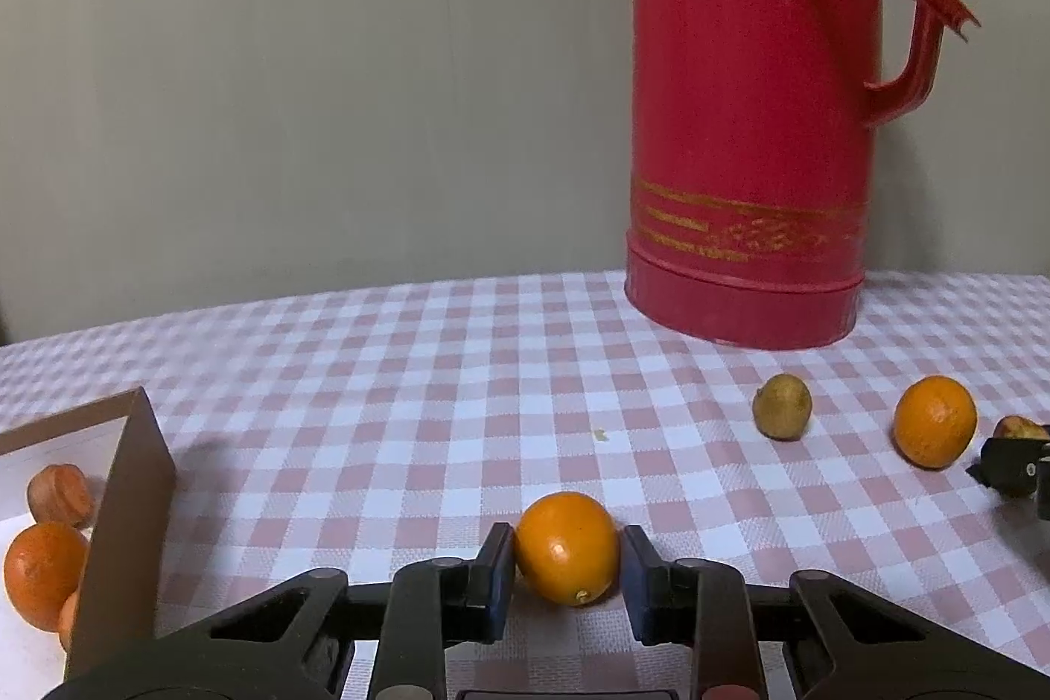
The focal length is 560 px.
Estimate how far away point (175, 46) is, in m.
0.285
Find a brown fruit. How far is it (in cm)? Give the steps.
Position in the image: (783, 406)
Edges: (782, 373), (782, 441)
Size in the image = 441 − 373 = 68 px
Physical size ≈ 2.8 cm
Depth = focal length × physical size / size in the image = 560 × 2.8 / 68 = 23.1 cm
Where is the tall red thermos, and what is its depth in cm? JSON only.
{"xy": [762, 135], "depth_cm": 23.5}
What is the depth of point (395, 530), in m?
0.187
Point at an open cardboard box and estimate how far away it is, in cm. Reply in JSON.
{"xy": [126, 479], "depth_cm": 15.1}
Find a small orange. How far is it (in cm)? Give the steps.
Position in the image: (567, 548)
Edges: (567, 491), (567, 605)
Size in the image = 605 − 491 = 114 px
Physical size ≈ 3.1 cm
Depth = focal length × physical size / size in the image = 560 × 3.1 / 114 = 15.2 cm
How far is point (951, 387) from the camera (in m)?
0.191
